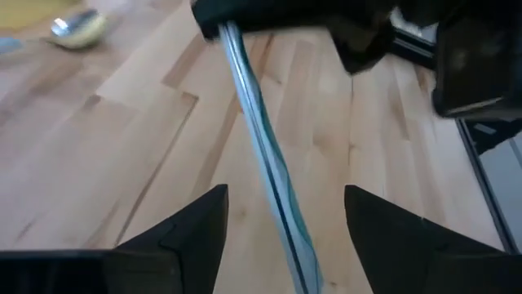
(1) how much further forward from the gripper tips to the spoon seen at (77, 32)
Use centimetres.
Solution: The spoon seen at (77, 32) is 19.0 centimetres ahead.
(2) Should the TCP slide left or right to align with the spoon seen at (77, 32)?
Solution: Left, judging by the image.
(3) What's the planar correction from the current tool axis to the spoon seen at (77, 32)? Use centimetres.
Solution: It's 19.8 centimetres to the left and 7.6 centimetres up.
